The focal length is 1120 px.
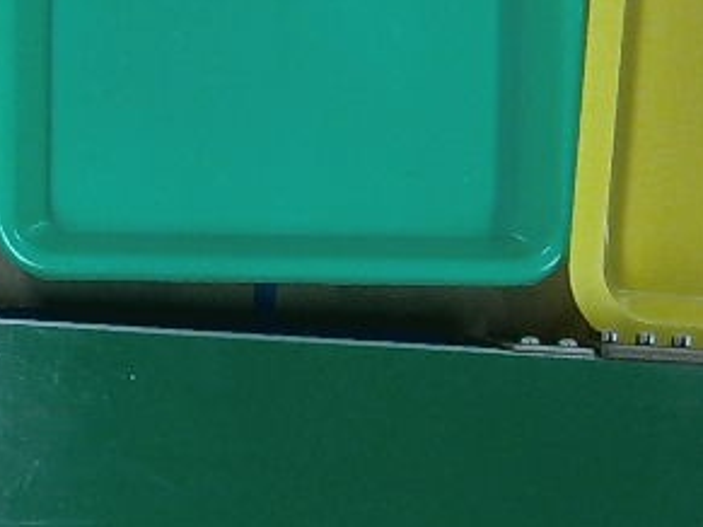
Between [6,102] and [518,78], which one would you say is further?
[518,78]

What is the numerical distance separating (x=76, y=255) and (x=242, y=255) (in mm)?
72

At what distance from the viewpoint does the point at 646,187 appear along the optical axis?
20.58 inches

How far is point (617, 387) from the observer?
1.478ft

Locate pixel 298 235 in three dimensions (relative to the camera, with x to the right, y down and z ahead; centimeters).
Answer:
(-2.4, -1.2, 50.4)

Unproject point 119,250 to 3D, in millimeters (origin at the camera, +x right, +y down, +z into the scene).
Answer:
(-100, -6, 481)

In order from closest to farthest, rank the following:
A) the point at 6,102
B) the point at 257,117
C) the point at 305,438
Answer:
the point at 305,438, the point at 6,102, the point at 257,117

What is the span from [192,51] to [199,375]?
154 millimetres

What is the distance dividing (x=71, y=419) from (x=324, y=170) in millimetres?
161

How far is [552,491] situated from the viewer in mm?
449

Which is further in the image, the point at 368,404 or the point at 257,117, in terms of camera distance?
the point at 257,117

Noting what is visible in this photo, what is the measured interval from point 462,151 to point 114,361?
0.186 m

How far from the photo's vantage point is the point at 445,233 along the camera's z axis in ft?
1.682

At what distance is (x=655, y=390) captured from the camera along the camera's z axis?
1.485 feet

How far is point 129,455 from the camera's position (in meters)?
0.432

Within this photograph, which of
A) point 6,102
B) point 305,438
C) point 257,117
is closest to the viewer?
point 305,438

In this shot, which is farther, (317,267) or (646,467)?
(317,267)

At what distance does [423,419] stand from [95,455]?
0.129 meters

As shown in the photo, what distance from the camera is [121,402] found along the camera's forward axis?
43.0 cm

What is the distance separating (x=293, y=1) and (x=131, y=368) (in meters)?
0.183

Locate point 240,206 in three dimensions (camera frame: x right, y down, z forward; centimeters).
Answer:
(-5.0, -2.5, 50.2)

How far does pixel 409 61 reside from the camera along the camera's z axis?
0.511m

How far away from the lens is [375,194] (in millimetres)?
509
